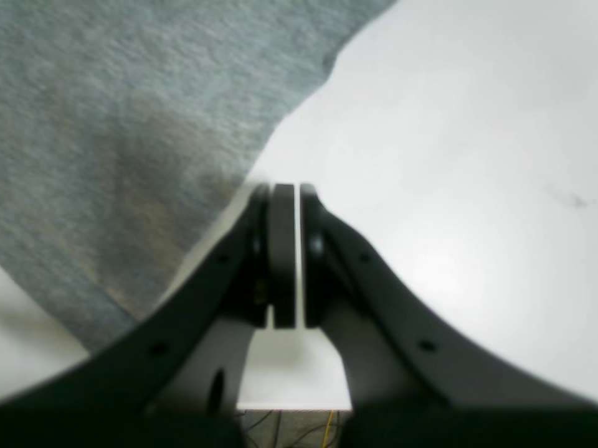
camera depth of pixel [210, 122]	0.15 m
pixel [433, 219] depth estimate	0.15 m
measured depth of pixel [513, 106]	0.15 m
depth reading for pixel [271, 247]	0.09 m
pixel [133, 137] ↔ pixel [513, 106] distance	0.17 m
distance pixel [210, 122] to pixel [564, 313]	0.17 m
